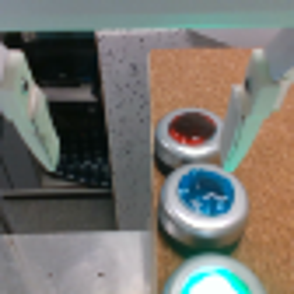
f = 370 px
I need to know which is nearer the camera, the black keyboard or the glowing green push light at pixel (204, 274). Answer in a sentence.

The glowing green push light is closest.

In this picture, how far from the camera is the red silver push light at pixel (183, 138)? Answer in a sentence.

The red silver push light at pixel (183, 138) sits about 12.7 inches away.

